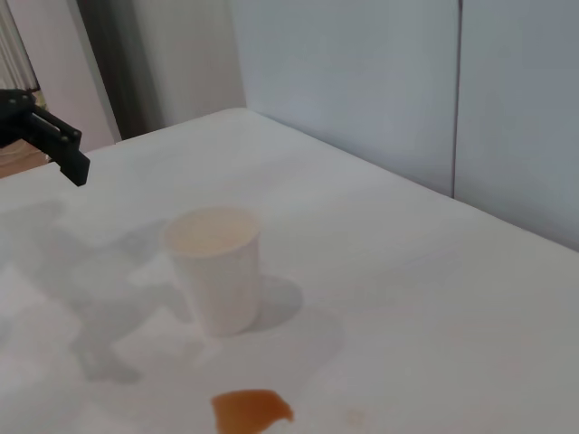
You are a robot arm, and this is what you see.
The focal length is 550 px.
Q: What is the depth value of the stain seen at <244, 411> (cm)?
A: 36.0 centimetres, roughly.
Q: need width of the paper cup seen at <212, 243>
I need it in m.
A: 0.061 metres wide.
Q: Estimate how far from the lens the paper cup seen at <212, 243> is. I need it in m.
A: The depth is 0.432 metres.
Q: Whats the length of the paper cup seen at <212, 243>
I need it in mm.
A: Around 99 millimetres long.
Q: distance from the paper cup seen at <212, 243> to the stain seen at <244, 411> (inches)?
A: I get 5.2 inches.
